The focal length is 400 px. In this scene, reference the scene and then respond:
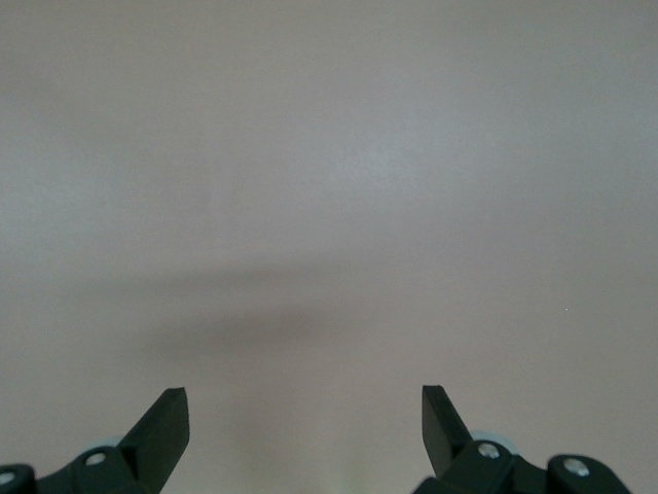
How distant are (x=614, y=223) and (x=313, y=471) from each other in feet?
2.133

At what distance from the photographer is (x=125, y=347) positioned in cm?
66.3

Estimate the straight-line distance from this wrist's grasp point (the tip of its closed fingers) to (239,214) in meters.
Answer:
0.507

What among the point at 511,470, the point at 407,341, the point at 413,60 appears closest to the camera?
the point at 511,470

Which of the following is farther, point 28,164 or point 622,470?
point 622,470

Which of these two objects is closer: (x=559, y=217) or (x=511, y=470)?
(x=511, y=470)

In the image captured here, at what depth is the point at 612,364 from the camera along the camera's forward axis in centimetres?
66.1

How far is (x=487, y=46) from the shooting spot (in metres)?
0.605

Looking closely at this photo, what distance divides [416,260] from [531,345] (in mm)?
240

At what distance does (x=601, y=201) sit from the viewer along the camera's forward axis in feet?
2.065

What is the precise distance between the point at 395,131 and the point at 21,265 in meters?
0.647

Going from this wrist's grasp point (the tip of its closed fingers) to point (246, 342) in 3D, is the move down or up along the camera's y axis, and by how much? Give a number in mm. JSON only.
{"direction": "down", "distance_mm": 96}

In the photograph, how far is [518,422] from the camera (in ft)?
2.210

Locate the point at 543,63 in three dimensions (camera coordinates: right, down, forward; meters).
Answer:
(0.326, -0.285, 0.607)

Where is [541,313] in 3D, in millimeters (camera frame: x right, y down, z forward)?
(346, 107, 652)

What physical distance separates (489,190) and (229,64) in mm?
452

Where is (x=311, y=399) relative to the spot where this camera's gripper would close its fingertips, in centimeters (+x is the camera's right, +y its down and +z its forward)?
(-2.4, 19.6, 50.8)

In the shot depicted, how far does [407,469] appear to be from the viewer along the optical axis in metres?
0.686

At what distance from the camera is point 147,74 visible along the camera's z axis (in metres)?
0.614

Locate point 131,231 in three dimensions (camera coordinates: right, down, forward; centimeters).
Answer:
(-32.5, -2.8, 64.1)

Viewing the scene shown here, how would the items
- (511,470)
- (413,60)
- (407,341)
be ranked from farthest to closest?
(407,341), (413,60), (511,470)

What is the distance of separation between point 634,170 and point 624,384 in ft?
1.166

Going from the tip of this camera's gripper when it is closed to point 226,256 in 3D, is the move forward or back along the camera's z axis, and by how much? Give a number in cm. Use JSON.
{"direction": "forward", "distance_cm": 48.2}

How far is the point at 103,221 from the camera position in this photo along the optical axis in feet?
2.099

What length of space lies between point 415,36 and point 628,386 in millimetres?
672

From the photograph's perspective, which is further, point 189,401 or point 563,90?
point 189,401

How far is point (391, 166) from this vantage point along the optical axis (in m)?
0.628
